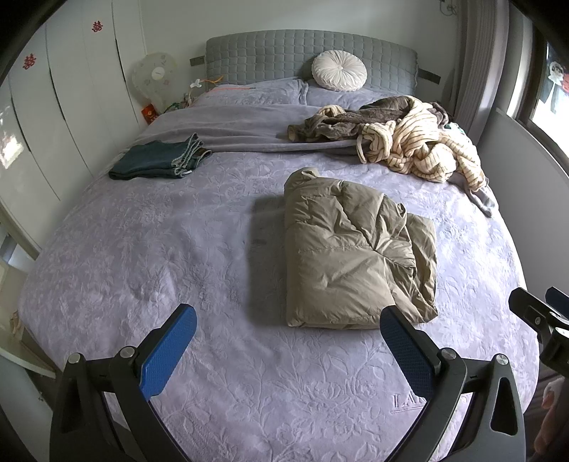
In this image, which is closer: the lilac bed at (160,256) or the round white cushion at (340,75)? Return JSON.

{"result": "lilac bed"}

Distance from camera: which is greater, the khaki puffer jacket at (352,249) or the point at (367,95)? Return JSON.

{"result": "point at (367,95)"}

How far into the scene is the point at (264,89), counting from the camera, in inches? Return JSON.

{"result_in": 50}

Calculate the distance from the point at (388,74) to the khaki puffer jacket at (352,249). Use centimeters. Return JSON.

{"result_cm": 160}

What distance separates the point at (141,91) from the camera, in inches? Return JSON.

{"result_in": 52}

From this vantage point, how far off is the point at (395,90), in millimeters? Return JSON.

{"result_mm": 1210}

